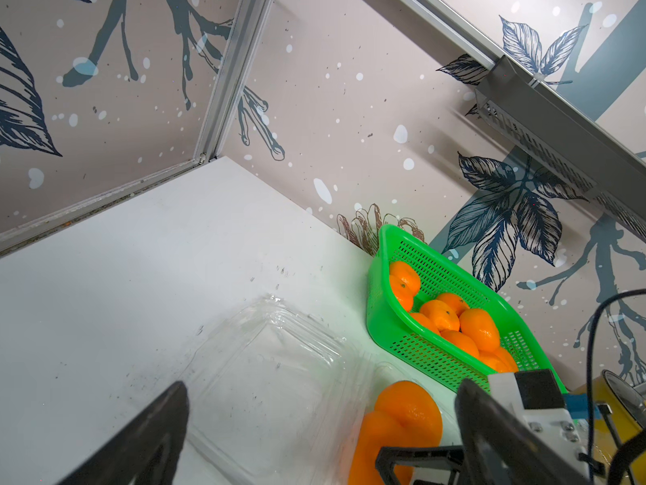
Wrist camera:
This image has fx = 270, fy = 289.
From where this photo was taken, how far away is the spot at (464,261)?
Looks like 66.3 centimeters.

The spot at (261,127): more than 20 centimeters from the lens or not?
yep

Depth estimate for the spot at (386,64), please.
51.2 centimeters, roughly.

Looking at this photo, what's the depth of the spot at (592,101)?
That's 48.5 centimeters.

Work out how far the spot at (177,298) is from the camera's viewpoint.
About 32.0 centimeters from the camera.

